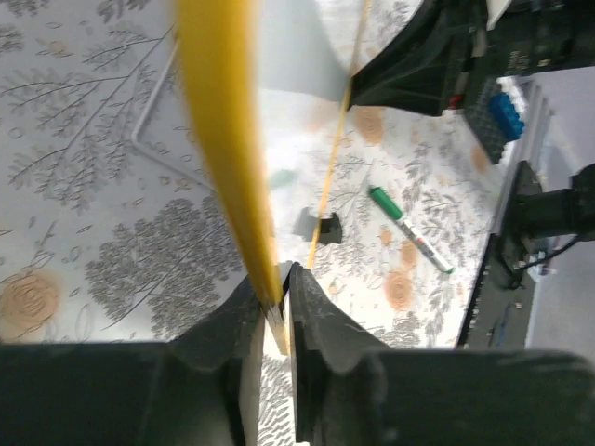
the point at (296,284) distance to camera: 0.12 m
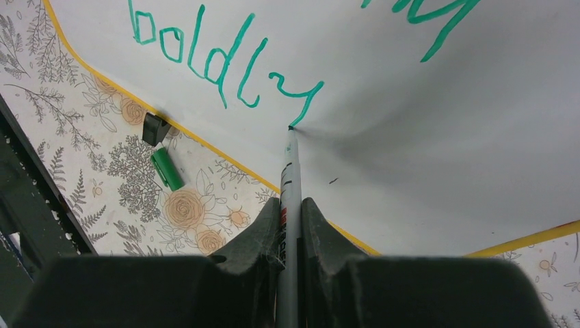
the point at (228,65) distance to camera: 0.17 m
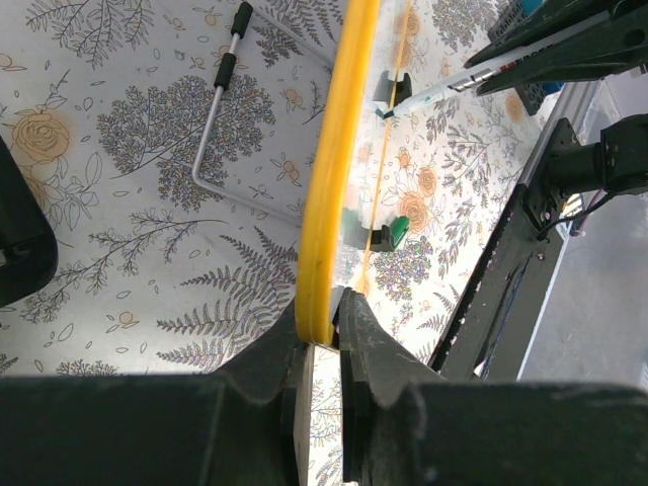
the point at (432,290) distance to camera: 0.44 m
